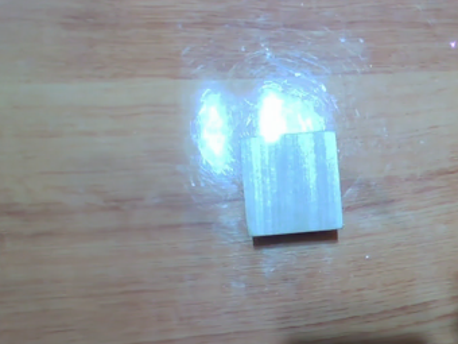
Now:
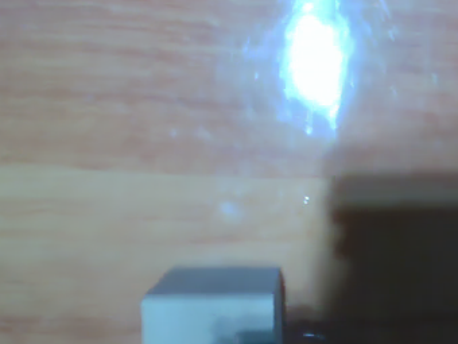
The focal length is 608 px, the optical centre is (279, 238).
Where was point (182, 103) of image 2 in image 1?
[249, 26]
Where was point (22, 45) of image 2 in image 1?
out of view
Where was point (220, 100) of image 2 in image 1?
[276, 22]
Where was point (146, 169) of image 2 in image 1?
[223, 76]
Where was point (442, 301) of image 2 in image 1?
[449, 160]
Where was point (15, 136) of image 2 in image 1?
[123, 58]
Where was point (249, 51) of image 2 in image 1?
out of view
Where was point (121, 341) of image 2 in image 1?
[206, 212]
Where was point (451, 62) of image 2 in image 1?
out of view
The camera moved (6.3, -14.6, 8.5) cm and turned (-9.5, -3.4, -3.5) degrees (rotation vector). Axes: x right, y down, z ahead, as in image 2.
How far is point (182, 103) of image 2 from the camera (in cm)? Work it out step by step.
Match in image 1: (249, 26)
Lens distortion: small
Corrected for the turn = (249, 26) rotated by (9.5, 3.4, 3.5) degrees = (301, -95)
Shift in y = -95 − 103 = -198 px
Pixels from centre = -95 − 238 = -333 px
Depth = (focal length × move down − pixels from centre × move ahead) ÷ shift = (608 × (-14.6) − (-333) × 8.5) ÷ (-198) = (-8876.8 − (-2830.5)) ÷ (-198) = -6046.3 ÷ (-198) = 30.5 cm
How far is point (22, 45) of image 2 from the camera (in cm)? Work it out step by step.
Match in image 1: out of view, so can't triangulate
Estimated depth ≈ 30.8 cm
